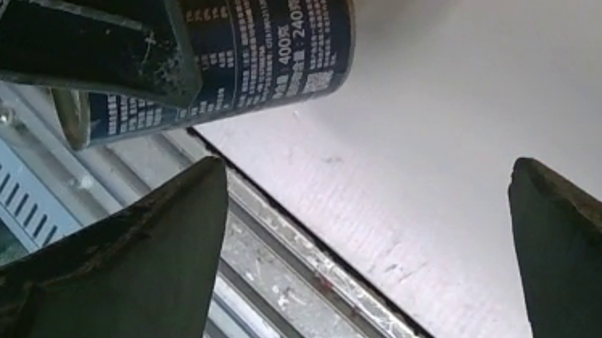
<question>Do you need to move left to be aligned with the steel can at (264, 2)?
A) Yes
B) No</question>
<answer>A</answer>
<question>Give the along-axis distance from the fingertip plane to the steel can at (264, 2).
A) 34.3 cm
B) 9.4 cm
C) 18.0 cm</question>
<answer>B</answer>
